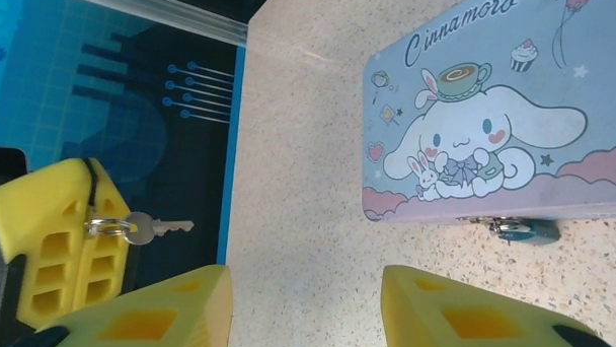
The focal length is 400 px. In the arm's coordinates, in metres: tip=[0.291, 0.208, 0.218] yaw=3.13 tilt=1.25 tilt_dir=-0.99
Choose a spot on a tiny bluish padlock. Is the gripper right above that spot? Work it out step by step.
Tiny bluish padlock: at (519, 228)
Going straight down, the gripper lands: right of the picture
Gap right in the picture ≈ -0.048 m
Gap up in the picture ≈ 0.040 m
Picture right, in the arm's axes = (cos(yaw), sin(yaw)) = (cos(3.13), sin(3.13)) = (-1.000, 0.012)
Picture up, in the arm's axes = (-sin(yaw), cos(yaw)) = (-0.012, -1.000)
Move = gap right × picture right + gap up × picture up = -0.048 × (-1.000, 0.012) + 0.040 × (-0.012, -1.000) = (0.048, -0.041) m
Goal = tip + move = (0.291, 0.208) + (0.048, -0.041) = (0.339, 0.167) m
Length of the move = √(0.048² + (-0.041)²) = 0.063 m
Lined up (within 0.02 m)? 0.063 ≥ 0.02, so no
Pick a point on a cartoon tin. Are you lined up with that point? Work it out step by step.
Cartoon tin: at (481, 92)
Going straight down, the gripper lands: right of the picture
Gap right in the picture ≈ -0.026 m
Gap up in the picture ≈ 0.106 m
Picture right, in the arm's axes = (cos(yaw), sin(yaw)) = (cos(3.13), sin(3.13)) = (-1.000, 0.012)
Picture up, in the arm's axes = (-sin(yaw), cos(yaw)) = (-0.012, -1.000)
Move = gap right × picture right + gap up × picture up = -0.026 × (-1.000, 0.012) + 0.106 × (-0.012, -1.000) = (0.025, -0.106) m
Goal = tip + move = (0.291, 0.208) + (0.025, -0.106) = (0.316, 0.102) m
Length of the move = √(0.025² + (-0.106)²) = 0.109 m
Lined up (within 0.02 m)? 0.109 ≥ 0.02, so no
